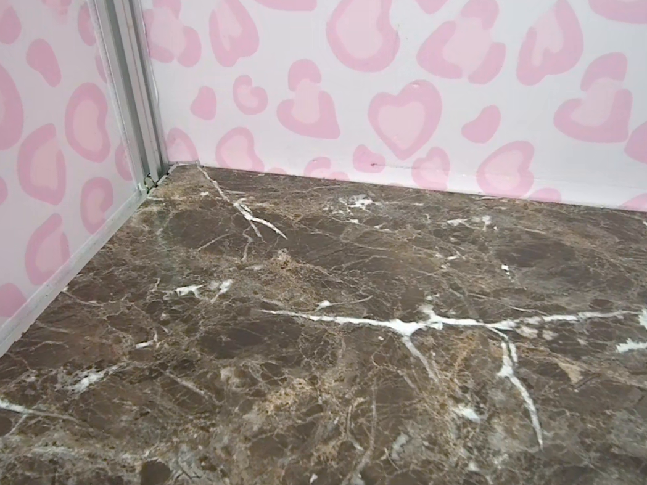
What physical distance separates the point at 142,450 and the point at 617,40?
48.1 cm

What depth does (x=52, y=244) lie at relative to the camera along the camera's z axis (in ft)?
1.23

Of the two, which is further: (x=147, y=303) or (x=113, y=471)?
(x=147, y=303)

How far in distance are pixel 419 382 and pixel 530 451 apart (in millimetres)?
66

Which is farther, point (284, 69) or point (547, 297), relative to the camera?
point (284, 69)

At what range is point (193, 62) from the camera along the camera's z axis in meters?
0.46

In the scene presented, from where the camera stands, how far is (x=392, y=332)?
284mm

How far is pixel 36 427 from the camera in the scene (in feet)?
0.70

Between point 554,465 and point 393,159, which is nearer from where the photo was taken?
point 554,465

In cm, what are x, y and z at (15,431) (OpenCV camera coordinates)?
(-17.1, 9.8, 21.0)

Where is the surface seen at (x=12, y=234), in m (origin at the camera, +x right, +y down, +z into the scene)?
(-0.262, -0.006, 0.332)

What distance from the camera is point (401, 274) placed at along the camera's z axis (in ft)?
1.10

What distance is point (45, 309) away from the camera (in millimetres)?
285

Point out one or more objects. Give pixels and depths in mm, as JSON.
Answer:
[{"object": "table", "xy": [358, 362], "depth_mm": 262}]

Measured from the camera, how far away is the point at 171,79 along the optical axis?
0.47m

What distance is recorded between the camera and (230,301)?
300 millimetres

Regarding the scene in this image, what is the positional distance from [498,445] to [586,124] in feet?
1.11

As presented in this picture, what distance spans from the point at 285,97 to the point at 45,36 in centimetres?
22.3
